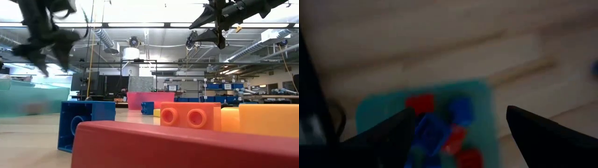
Where is the green bin at [379, 105] left-right relative to the gripper fingers, and how far? Give it in cm. -> My estimate is 10.3 cm to the left.
Distance of the green bin at [379, 105] from the lens? Give it in cm. -> That's 19.7 cm.
